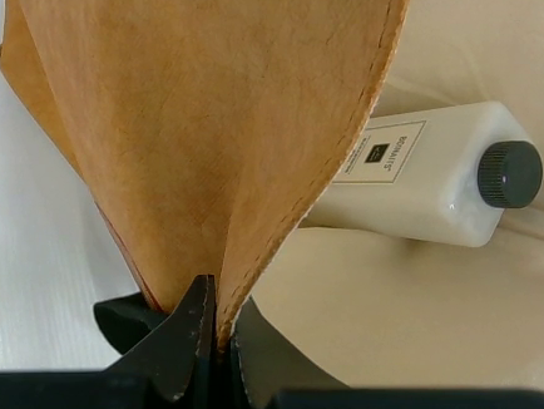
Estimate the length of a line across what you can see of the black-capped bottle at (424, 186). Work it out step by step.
Actual span: about 7.9 cm
Edge pixels: (417, 238), (435, 109)
Span in pixels = sqrt((435 - 417)^2 + (238 - 109)^2) = 130 px
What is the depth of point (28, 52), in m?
0.28
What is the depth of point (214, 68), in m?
0.13
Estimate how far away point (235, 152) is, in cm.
13.0
